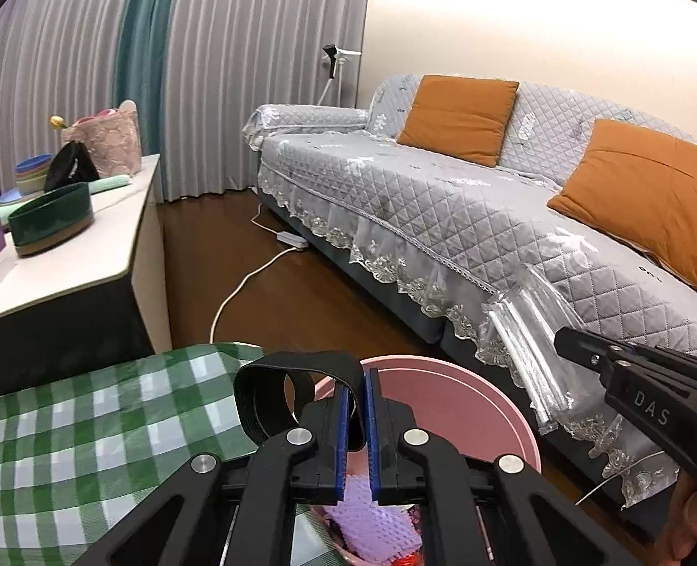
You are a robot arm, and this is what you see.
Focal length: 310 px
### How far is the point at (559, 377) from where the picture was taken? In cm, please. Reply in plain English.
I'd estimate 15.6 centimeters.

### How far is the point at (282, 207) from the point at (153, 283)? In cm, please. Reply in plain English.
That's roughly 94.7 centimeters.

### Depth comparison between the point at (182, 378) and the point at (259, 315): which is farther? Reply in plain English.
The point at (259, 315) lies farther out.

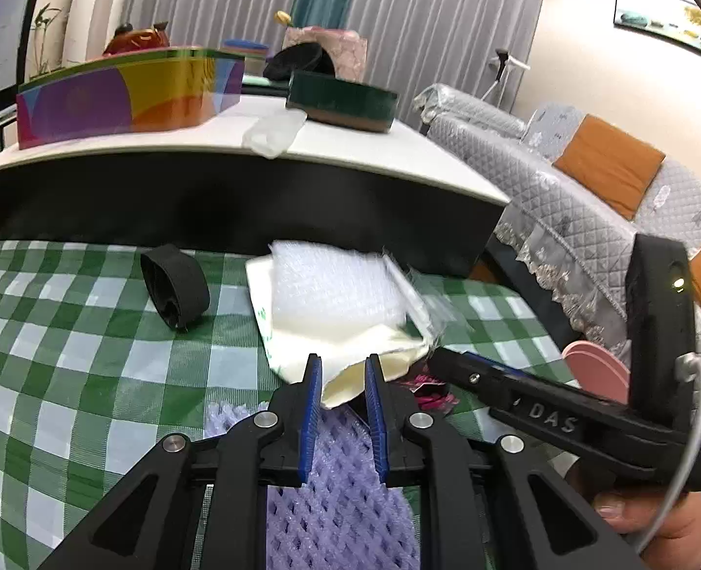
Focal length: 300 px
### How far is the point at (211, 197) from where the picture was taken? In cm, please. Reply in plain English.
I'd estimate 20.8 centimeters.

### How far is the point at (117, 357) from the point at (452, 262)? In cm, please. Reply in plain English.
That's roughly 30.2 centimeters.

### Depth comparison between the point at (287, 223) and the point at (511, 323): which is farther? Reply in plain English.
The point at (511, 323) lies farther out.

